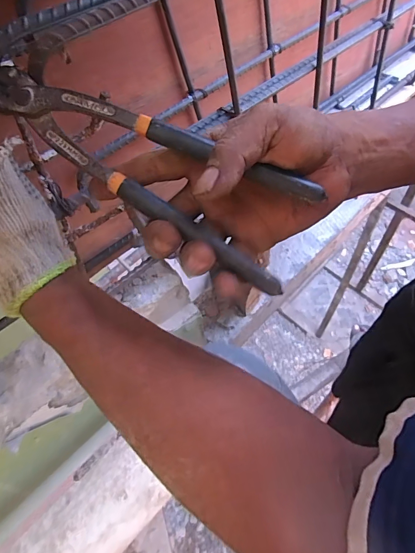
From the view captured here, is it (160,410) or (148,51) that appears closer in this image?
(160,410)

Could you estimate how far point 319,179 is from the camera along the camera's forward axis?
0.721 feet

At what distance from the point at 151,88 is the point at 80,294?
0.26 metres

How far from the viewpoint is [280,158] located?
19.8 centimetres

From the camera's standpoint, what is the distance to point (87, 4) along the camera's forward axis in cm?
21.0

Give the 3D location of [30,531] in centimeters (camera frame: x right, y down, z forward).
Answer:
(-18.3, 24.6, 43.4)

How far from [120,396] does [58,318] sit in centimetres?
5.8

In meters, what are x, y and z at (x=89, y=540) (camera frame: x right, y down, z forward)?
(-0.125, 0.256, 0.442)

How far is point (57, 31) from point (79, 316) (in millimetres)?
182

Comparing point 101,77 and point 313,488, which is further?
point 101,77

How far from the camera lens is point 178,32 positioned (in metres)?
0.35

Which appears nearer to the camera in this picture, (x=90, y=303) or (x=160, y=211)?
(x=160, y=211)

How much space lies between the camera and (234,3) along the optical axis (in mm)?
366

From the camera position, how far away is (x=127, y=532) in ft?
1.51

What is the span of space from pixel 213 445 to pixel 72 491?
30.5cm

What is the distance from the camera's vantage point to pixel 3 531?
0.45m

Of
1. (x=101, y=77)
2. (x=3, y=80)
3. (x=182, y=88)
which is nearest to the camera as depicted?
(x=3, y=80)

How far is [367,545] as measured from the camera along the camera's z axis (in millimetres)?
193

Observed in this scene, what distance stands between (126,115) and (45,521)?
42.8 centimetres

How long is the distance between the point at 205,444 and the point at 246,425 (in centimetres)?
2.4

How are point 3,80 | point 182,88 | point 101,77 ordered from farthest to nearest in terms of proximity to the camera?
point 182,88 > point 101,77 > point 3,80

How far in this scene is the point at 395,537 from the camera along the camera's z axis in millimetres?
184

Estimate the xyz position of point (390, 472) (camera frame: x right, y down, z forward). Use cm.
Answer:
(8.5, 8.6, 20.1)
